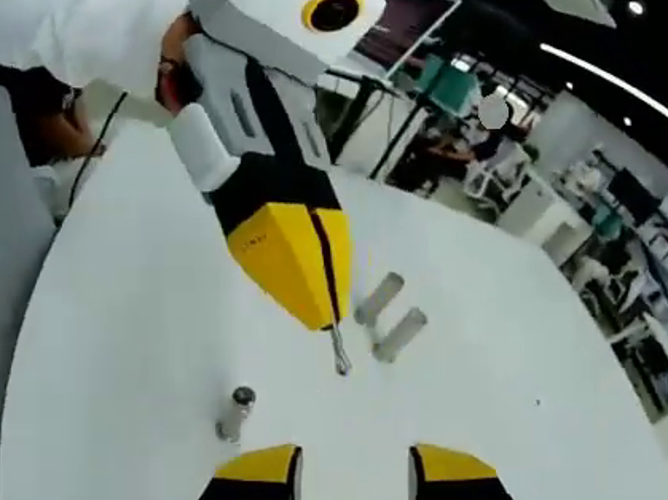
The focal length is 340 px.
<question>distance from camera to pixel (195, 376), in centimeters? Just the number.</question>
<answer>22.5</answer>
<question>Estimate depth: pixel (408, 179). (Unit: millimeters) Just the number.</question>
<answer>2362</answer>
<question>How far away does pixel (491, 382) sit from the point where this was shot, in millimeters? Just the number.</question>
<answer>358</answer>
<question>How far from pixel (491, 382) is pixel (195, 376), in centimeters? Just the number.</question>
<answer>33.5</answer>
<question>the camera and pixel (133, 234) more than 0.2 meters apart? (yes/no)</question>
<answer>Yes</answer>
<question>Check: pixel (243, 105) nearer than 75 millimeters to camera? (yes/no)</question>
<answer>No</answer>
